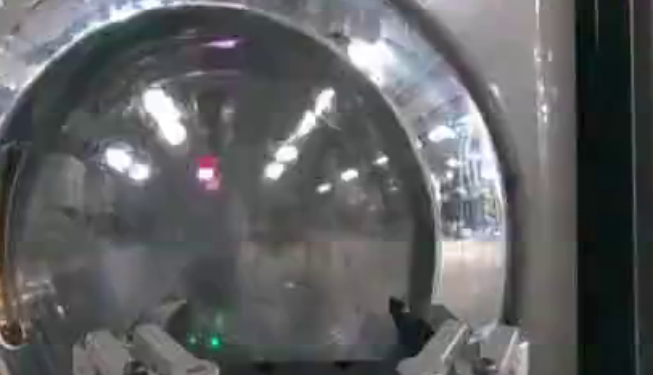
Q: Report the point-to-point distance between the dryer door @ <217, 189> and pixel <116, 314>.
a) 94mm b) 174mm
A: b)
Q: Straight-line distance, pixel <354, 229> to pixel <163, 15>?
a) 287mm b) 138mm c) 598mm
A: a)
Q: Along the viewing direction, how far away is the dryer door @ <217, 189>?
a) 388mm b) 275mm c) 775mm d) 548mm
A: d)
Q: Report the depth value at pixel <353, 86>.
a) 535mm b) 362mm c) 789mm d) 246mm
A: a)
Q: distance from camera to pixel <163, 15>?
a) 2317mm b) 516mm c) 1094mm d) 244mm
A: b)
Q: Find the distance between pixel <353, 86> and pixel <573, 102>.
a) 99mm b) 212mm
A: b)
